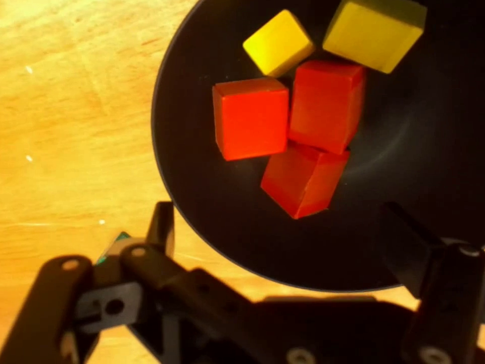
Answer with the object that is smaller in real life, the bright red block @ (302, 173) or the small yellow block @ (278, 46).
the small yellow block
To reach the bright red block @ (302, 173) in this image, which way should the small yellow block @ (278, 46) go vertically?
down
